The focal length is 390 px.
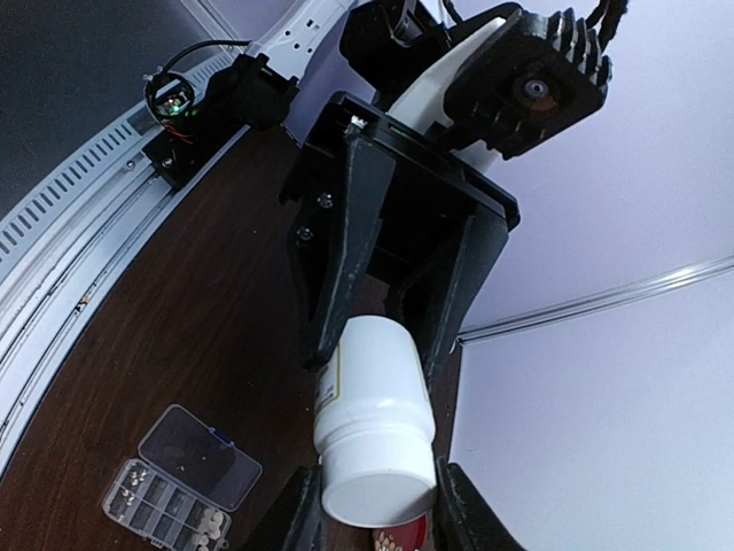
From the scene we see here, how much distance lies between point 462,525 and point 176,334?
38.2 cm

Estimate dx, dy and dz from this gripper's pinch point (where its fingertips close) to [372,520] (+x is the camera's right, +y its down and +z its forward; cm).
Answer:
(-0.2, 0.7, -0.9)

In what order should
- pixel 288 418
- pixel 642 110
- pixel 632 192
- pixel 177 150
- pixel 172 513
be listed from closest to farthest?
pixel 172 513, pixel 177 150, pixel 288 418, pixel 642 110, pixel 632 192

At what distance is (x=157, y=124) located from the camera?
1.326ft

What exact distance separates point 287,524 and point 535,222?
0.747 metres

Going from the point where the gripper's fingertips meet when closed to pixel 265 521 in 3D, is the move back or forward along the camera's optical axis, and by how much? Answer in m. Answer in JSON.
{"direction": "back", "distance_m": 0.027}

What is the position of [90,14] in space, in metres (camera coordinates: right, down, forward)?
(-0.363, -0.332, 0.330)

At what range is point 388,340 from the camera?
11.2 centimetres

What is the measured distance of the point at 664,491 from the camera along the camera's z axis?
1.553 feet

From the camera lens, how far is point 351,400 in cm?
9.3

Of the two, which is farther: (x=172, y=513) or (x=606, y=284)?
(x=606, y=284)

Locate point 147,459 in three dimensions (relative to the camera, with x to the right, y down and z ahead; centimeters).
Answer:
(-21.5, 17.9, 29.9)

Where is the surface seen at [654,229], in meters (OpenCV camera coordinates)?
(0.575, -0.088, 0.648)

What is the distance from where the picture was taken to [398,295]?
0.175 m

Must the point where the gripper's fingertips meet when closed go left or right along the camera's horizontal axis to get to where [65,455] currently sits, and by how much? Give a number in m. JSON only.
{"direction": "left", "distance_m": 0.268}

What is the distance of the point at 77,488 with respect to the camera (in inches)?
9.25

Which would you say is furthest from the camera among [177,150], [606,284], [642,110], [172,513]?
[606,284]

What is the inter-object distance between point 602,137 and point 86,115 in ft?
2.441

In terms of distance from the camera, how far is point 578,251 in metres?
0.742

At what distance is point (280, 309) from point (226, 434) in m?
0.182

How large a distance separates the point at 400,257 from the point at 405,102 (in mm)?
70

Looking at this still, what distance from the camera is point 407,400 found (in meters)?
0.093

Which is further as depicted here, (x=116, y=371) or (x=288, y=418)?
(x=288, y=418)

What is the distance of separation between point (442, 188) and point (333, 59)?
1.704 feet

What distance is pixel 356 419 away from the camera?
88 mm

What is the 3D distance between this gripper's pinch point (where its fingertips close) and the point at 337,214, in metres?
0.081
